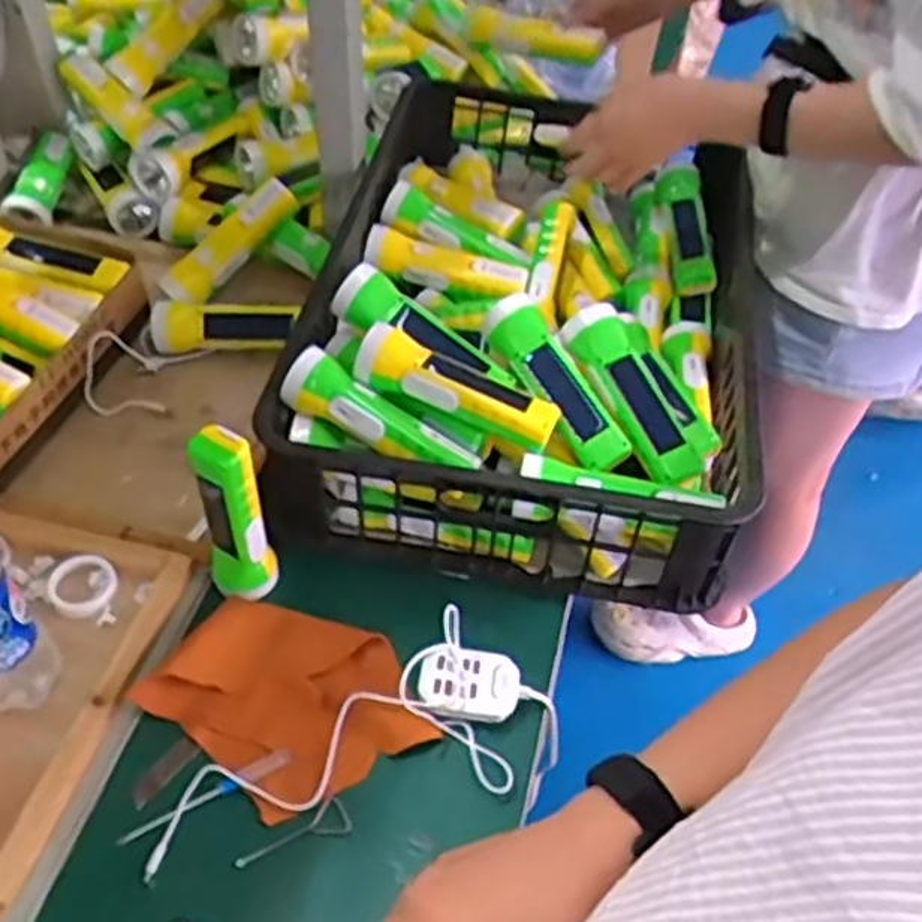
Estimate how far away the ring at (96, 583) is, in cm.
78.6
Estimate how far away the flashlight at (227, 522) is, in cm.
74.3
